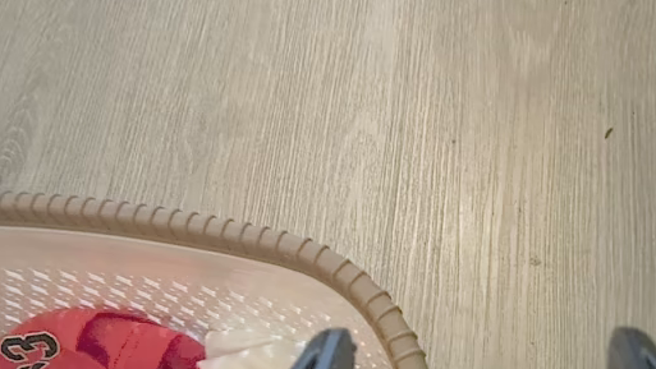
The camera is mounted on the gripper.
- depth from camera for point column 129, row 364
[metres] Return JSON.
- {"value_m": 0.317}
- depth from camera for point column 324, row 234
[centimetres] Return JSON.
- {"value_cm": 40.0}
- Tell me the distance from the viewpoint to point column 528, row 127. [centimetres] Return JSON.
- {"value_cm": 39.3}
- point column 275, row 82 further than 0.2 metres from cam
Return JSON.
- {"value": true}
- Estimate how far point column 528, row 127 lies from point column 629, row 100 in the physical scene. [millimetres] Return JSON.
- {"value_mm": 68}
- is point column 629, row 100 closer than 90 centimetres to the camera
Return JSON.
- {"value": true}
